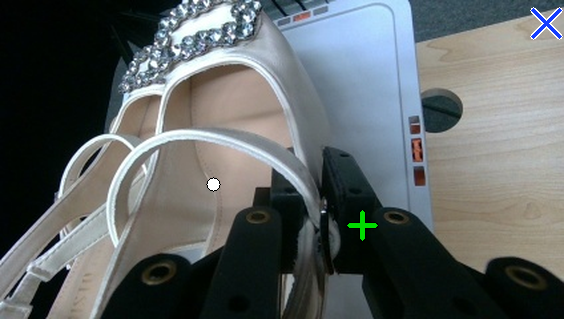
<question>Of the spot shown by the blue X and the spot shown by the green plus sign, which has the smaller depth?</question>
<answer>the spot shown by the green plus sign</answer>
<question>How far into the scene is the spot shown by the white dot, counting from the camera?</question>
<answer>around 17.9cm</answer>
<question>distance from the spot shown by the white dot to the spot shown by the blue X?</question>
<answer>around 34.5cm</answer>
